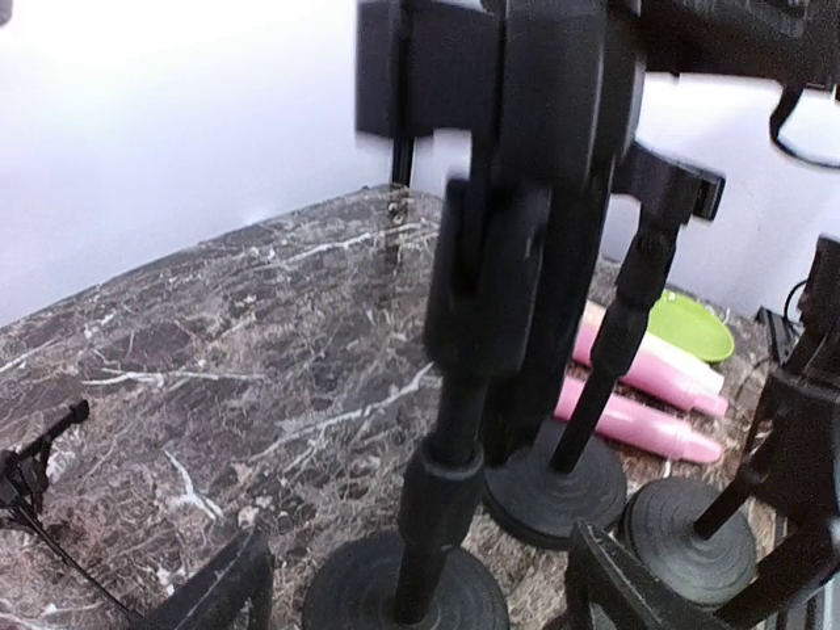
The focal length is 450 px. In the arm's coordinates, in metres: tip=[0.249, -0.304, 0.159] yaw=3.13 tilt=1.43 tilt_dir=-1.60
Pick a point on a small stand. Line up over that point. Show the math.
Small stand: pixel (570, 479)
Spot straight below the gripper: below the image
Error right in the image ≈ 0.117 m
Error up in the image ≈ 0.125 m
Image right, in the arm's axes = (cos(yaw), sin(yaw)) = (cos(3.13), sin(3.13)) = (-1.000, 0.012)
Image up, in the arm's axes = (-sin(yaw), cos(yaw)) = (-0.012, -1.000)
Move = error right × image right + error up × image up = 0.117 × (-1.000, 0.012) + 0.125 × (-0.012, -1.000) = (-0.119, -0.124) m
Target = tip + move = (0.249, -0.304) + (-0.119, -0.124) = (0.130, -0.428) m
Length of the move = √((-0.119)² + (-0.124)²) = 0.172 m
Lined up to begin with (within 0.02 m)? 0.172 ≥ 0.02, so no
